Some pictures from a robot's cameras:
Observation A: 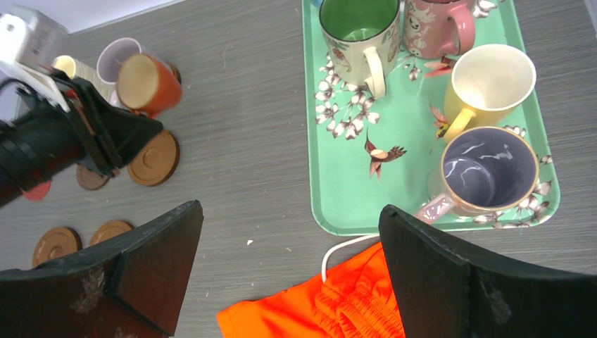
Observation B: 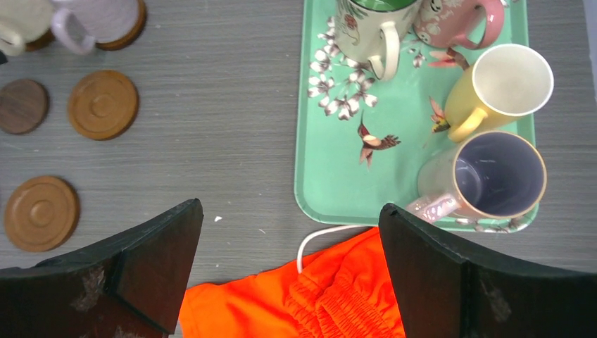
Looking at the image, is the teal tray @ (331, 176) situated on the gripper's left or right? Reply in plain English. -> Easy: right.
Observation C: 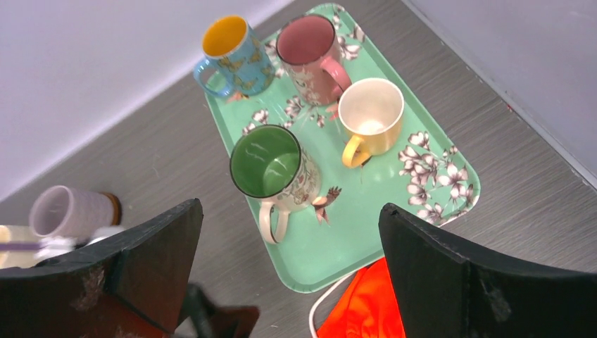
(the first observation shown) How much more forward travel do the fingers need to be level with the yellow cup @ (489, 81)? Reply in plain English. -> Estimated 246 millimetres.
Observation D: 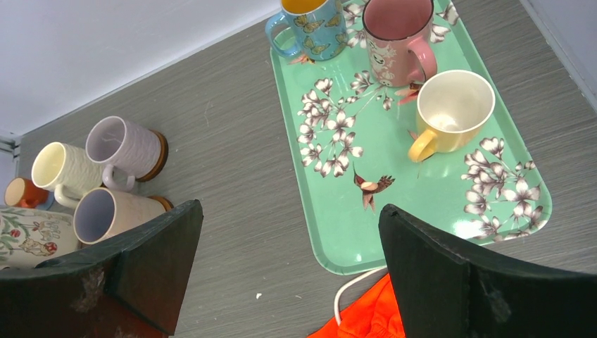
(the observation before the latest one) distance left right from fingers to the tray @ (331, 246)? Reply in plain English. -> Looks like 57 millimetres to the right.
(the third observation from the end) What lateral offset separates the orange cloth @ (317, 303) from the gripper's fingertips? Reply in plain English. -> Best guess: 28 millimetres to the right.
